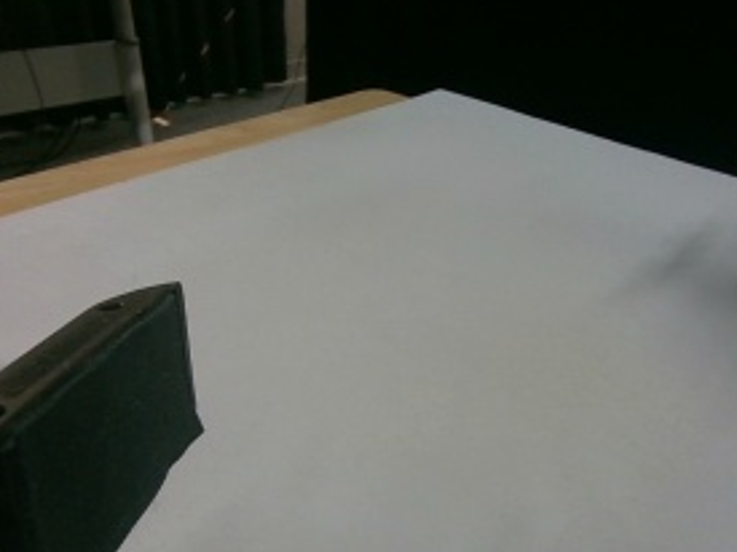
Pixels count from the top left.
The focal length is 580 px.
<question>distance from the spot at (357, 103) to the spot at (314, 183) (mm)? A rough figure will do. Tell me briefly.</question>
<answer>About 258 mm, straight-line.</answer>
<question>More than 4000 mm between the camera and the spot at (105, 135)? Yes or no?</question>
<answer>no</answer>
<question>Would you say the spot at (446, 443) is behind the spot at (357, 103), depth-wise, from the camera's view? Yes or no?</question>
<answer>no</answer>
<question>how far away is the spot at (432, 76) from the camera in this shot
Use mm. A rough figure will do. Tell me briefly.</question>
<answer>1088 mm, roughly.</answer>
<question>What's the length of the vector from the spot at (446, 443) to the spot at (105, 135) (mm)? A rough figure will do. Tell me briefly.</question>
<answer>approx 2086 mm</answer>
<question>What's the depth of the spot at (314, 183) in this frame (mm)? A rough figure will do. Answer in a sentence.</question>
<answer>The depth is 450 mm.</answer>
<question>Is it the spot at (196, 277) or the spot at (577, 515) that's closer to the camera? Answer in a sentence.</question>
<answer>That would be the spot at (577, 515).</answer>
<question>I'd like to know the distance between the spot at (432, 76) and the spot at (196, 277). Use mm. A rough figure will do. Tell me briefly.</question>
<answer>roughly 864 mm</answer>
